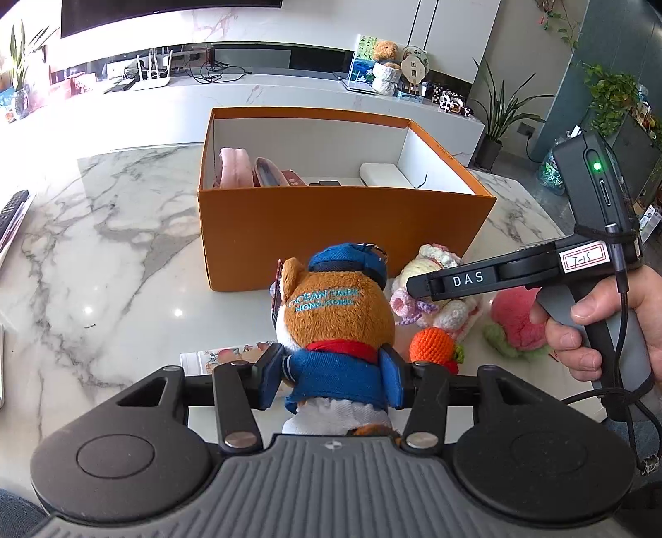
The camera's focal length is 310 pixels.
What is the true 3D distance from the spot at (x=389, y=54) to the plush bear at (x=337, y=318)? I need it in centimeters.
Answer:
My estimate is 160.5 centimeters.
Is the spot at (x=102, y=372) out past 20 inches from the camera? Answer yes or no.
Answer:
no
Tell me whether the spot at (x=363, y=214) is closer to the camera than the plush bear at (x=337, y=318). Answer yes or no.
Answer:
no
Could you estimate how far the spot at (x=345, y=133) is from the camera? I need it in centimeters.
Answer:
About 41.8 centimeters.
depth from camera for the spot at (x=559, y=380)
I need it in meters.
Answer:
0.288 meters from the camera.
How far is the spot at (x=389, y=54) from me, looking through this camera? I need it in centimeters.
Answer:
124.2 centimeters or so.
